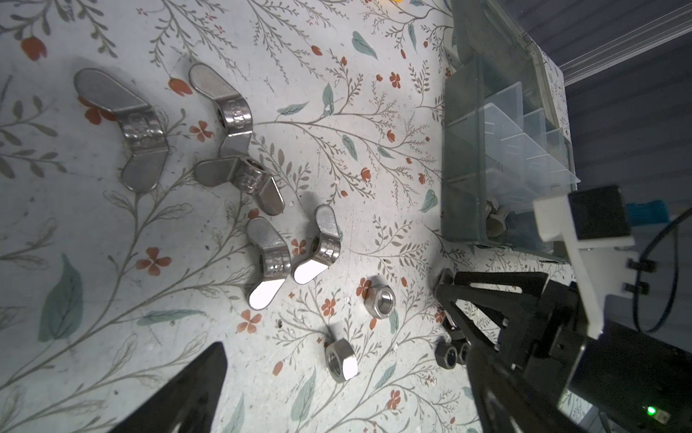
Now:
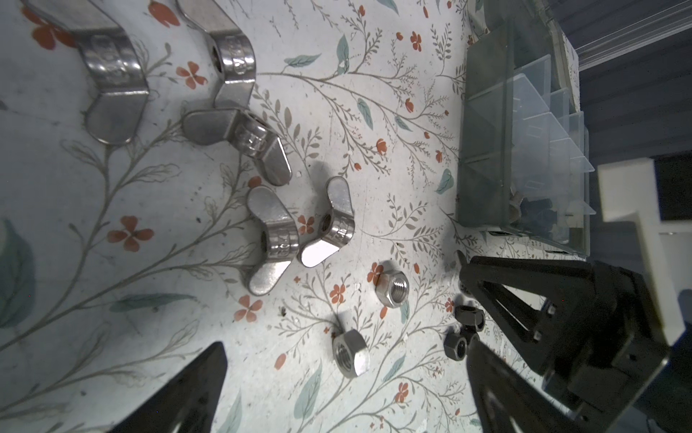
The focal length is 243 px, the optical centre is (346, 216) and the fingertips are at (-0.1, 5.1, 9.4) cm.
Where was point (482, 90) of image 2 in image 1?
[460, 117]
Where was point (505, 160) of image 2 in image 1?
[481, 180]
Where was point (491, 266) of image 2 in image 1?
[459, 285]
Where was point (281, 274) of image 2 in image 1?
[276, 290]
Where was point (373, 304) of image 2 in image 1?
[362, 316]
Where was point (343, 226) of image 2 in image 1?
[330, 247]
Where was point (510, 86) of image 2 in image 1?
[481, 114]
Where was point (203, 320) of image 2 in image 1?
[211, 332]
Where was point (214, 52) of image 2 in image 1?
[219, 112]
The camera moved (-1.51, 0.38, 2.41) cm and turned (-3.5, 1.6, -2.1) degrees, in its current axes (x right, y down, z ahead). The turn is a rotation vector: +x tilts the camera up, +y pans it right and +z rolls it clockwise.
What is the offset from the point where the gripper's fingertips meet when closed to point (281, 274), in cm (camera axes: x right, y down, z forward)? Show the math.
In image 1: (276, 290)
Lens distortion: small
Without the rotation = (276, 290) rotated by (3.5, -1.6, 2.1) degrees = (267, 272)
Shift in x = 267 - 281 = -14 px
Pixels from centre = 267 - 346 = -79 px
Depth = (focal length * move right - pixels from centre * move ahead) / shift = (243 * (-1.51) - (-79) * 2.41) / (-14) = (-366.93 - (-190.39)) / (-14) = -176.54 / (-14) = 12.6 cm
Right of the camera ≈ -3.4 cm
Down from the camera ≈ 2.8 cm
From the fingertips = (right, down, depth) - fingertips = (-3.4, 2.8, 12.6) - (-0.1, 5.1, 9.4) = (-3.3, -2.3, 3.2) cm
Would closing now pinch that exact spot? no
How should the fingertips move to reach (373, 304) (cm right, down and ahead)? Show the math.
In image 1: (362, 316)
Lens distortion: small
Without the rotation = (362, 316) rotated by (3.5, -1.6, 2.1) degrees = (352, 299)
Shift in x = 352 - 373 = -21 px
Pixels from centre = 352 - 346 = 6 px
Depth = (focal length * move right - pixels from centre * move ahead) / shift = (243 * (-1.51) - 6 * 2.41) / (-21) = (-366.93 - 14.46) / (-21) = -381.39 / (-21) = 18.2 cm
Right of the camera ≈ 2.0 cm
Down from the camera ≈ 6.2 cm
From the fingertips = (right, down, depth) - fingertips = (2.0, 6.2, 18.2) - (-0.1, 5.1, 9.4) = (2.1, 1.1, 8.8) cm
Would closing now pinch that exact spot? no
